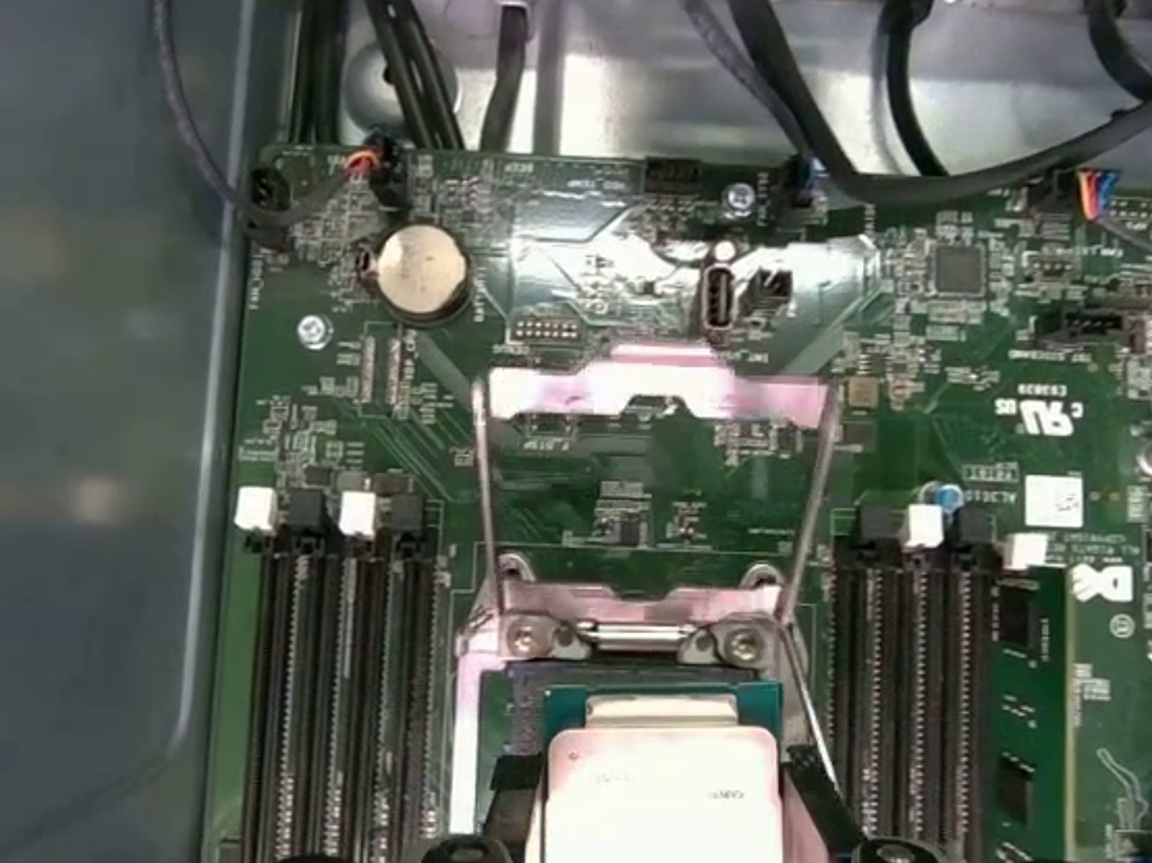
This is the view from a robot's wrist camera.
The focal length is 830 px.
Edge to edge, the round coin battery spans 0.7 inches.
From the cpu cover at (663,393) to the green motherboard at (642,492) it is 0.9 inches.
